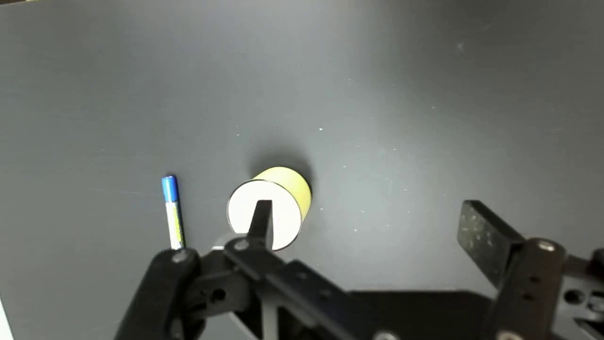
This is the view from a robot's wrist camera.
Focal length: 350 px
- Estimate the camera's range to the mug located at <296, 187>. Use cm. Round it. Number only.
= 44
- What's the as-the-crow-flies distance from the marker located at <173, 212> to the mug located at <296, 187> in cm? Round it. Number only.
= 23
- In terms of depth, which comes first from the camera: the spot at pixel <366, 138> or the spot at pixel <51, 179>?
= spot at pixel <366, 138>
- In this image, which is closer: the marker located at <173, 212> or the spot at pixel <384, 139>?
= spot at pixel <384, 139>
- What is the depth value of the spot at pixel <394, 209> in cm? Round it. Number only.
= 48
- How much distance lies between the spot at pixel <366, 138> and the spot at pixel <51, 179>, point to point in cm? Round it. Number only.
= 53
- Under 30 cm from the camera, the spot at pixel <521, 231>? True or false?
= False.
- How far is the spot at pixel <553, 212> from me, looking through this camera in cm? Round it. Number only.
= 44
